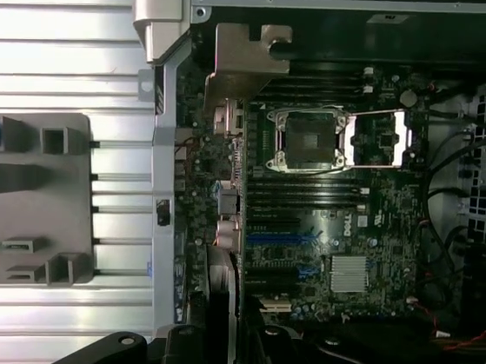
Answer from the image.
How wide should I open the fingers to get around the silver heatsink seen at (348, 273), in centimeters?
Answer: Approximately 4.3 centimeters.
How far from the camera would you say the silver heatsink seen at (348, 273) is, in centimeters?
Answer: Depth: 41.1 centimeters.
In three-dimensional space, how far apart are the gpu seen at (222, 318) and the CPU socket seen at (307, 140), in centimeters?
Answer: The distance is about 31.1 centimeters.
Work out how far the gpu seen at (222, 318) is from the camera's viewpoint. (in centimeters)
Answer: 13.3 centimeters, roughly.
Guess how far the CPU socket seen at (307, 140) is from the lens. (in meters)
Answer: 0.399 meters.
